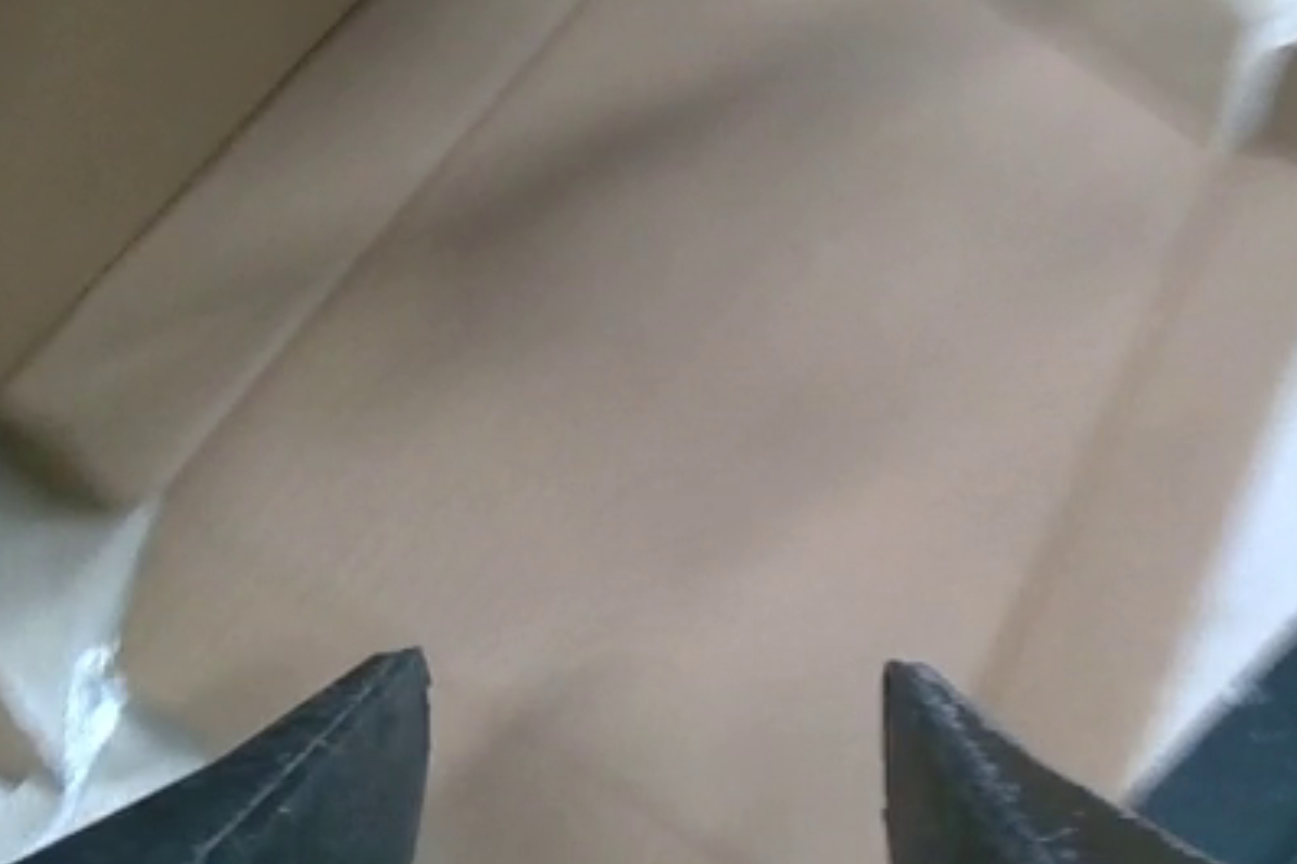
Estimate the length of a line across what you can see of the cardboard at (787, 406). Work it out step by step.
Physical size ≈ 19.8 cm
Opposite edges: (295, 82), (1166, 657)
Apparent size = √((1166 − 295)² + (657 − 82)²) = 1044 px
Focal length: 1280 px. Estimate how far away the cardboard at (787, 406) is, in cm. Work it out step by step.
Depth = focal length × physical size ÷ apparent size = 1280 × 19.8 ÷ 1044 = 24.3 cm
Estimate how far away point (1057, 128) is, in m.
0.28
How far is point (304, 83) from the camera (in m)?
0.23
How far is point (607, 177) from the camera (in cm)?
24.2
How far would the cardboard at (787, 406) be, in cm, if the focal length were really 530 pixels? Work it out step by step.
Depth = focal length × physical size ÷ apparent size = 530 × 19.8 ÷ 1044 = 10.1 cm
